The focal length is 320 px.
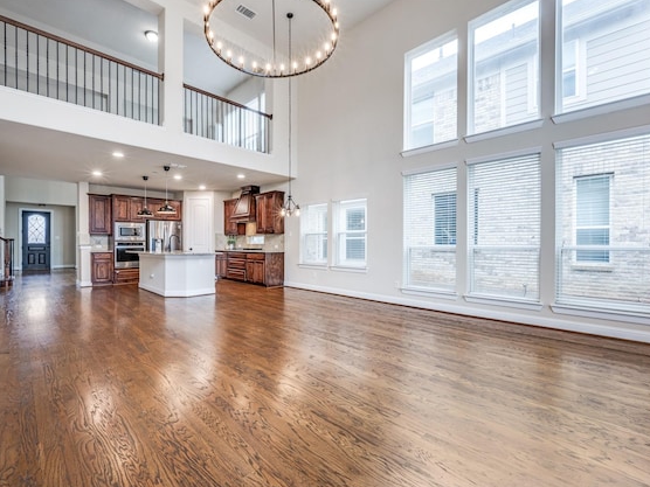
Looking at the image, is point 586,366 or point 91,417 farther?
point 586,366

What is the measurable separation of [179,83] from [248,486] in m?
6.02

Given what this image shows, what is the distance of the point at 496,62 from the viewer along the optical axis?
472 centimetres

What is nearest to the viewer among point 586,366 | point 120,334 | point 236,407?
point 236,407

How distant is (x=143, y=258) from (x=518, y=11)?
8.19 m

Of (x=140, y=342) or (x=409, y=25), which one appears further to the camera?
(x=409, y=25)

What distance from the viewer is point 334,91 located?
679 cm

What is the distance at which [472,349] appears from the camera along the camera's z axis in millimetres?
3344

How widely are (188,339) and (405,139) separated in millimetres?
4526

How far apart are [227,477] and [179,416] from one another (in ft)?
2.12

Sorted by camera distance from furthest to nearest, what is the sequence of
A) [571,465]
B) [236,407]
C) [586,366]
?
[586,366], [236,407], [571,465]

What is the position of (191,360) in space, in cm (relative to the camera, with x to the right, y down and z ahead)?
(-120, 104, 282)

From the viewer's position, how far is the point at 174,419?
1.86 metres

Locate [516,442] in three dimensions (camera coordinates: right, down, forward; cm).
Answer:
(102, 107, 179)

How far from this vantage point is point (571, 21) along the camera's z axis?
414 cm

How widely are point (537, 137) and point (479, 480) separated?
4.23 metres

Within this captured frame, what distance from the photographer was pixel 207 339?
3.46 m

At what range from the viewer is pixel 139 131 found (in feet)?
16.1

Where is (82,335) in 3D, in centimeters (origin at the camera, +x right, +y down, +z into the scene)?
(-271, 103, 346)

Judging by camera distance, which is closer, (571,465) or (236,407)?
(571,465)

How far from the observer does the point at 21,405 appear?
195 cm

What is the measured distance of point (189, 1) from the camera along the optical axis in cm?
557

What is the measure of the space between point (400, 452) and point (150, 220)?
30.2 feet
